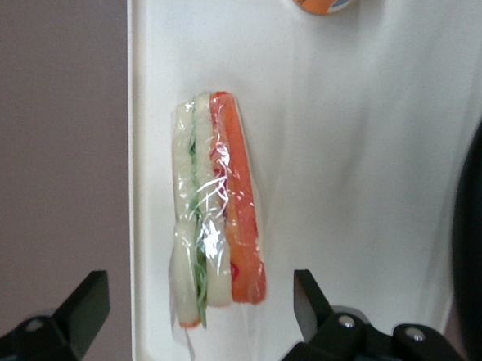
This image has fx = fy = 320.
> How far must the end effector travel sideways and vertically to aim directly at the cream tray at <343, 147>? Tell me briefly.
You'd go 3.9 inches right and 2.2 inches up.
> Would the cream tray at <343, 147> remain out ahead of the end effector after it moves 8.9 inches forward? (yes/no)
No
